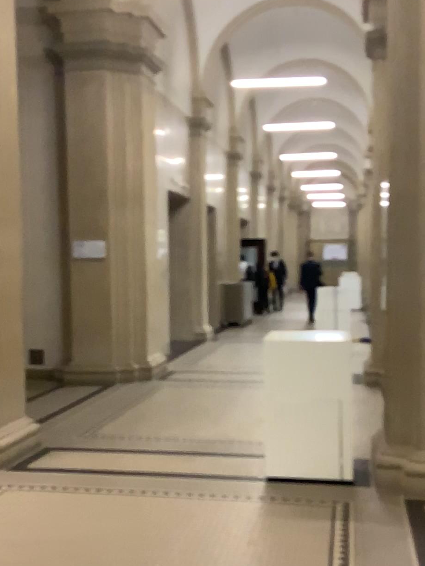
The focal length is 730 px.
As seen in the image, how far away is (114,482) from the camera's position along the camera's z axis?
490 cm

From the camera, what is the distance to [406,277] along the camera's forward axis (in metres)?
4.85

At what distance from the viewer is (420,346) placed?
4.76m

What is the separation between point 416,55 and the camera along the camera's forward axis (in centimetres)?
489

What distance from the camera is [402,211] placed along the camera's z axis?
16.0 feet

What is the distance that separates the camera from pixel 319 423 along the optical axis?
4.96 m

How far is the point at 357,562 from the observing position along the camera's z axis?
3.60 metres

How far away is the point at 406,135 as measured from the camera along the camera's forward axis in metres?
4.84
